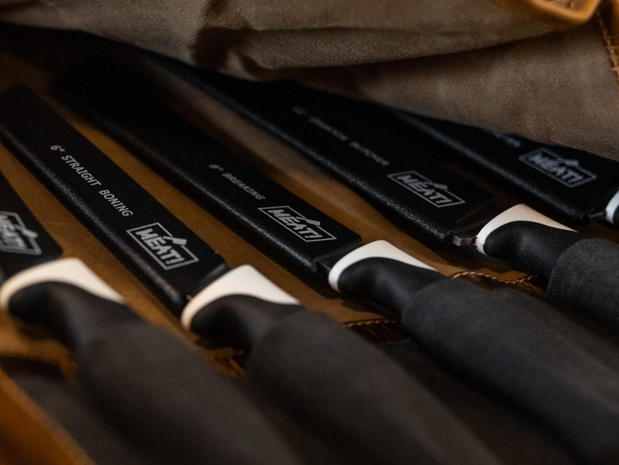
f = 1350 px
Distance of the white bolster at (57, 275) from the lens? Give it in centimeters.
50.4 cm
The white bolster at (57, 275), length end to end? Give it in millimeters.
43 mm
